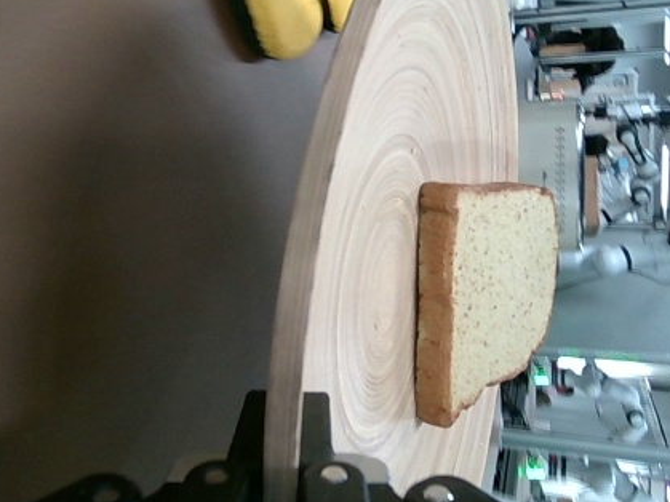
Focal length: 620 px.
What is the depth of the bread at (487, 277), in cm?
32.5
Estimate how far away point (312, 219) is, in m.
0.13
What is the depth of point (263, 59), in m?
0.30
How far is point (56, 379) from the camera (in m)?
0.18
